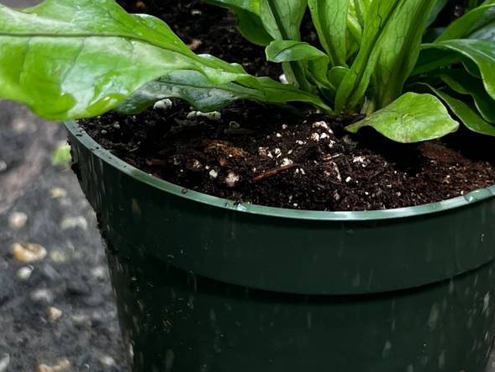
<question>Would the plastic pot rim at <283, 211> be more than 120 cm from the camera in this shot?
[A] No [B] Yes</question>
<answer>[A] No</answer>
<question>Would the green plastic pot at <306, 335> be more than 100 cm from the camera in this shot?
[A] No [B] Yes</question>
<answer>[A] No</answer>
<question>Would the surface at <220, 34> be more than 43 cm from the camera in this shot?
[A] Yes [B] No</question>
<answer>[A] Yes</answer>
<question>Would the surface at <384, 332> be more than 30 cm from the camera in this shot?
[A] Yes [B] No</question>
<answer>[A] Yes</answer>
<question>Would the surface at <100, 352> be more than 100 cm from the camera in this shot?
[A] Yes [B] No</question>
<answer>[B] No</answer>
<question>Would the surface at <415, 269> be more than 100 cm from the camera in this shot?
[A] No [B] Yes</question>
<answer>[A] No</answer>
